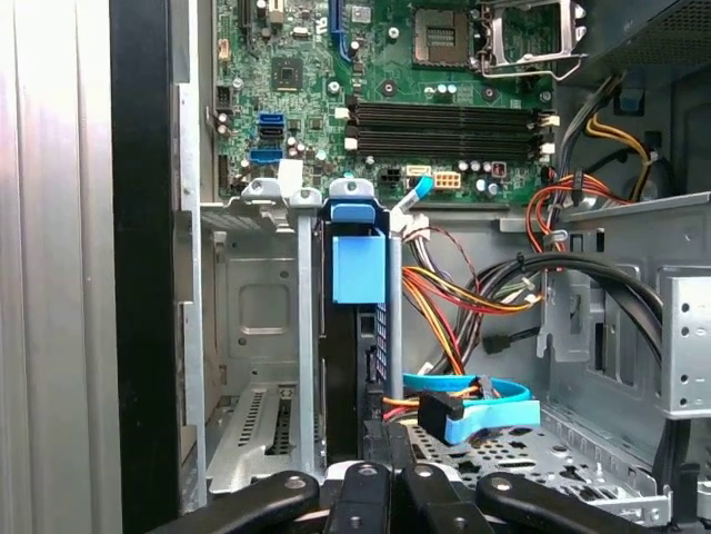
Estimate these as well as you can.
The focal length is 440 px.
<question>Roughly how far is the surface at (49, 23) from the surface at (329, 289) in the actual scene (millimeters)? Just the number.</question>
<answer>298</answer>
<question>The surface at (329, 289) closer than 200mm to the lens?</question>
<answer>yes</answer>
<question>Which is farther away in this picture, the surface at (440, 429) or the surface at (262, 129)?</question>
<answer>surface at (262, 129)</answer>
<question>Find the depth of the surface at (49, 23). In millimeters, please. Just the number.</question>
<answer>301</answer>
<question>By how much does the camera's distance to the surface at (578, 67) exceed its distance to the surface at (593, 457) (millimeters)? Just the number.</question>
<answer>71</answer>
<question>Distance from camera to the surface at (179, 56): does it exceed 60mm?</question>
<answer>yes</answer>
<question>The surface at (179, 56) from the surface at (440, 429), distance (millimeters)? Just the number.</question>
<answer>152</answer>
